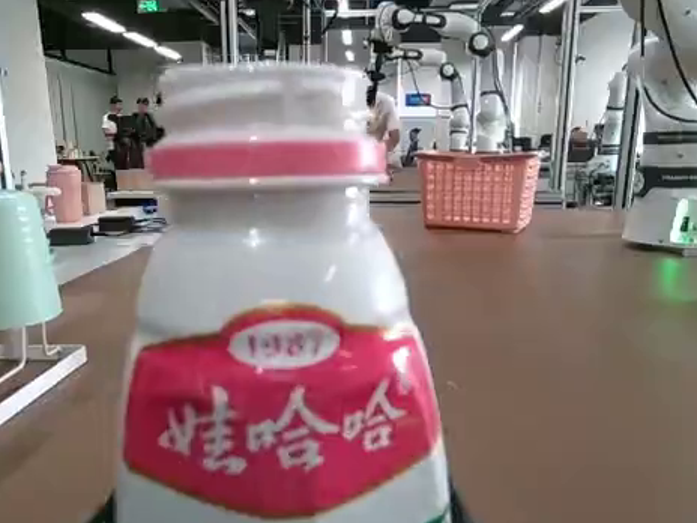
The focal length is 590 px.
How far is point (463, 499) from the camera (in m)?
0.32
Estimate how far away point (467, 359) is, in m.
0.53
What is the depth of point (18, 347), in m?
0.53
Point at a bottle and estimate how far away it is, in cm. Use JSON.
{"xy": [286, 432], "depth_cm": 7.7}
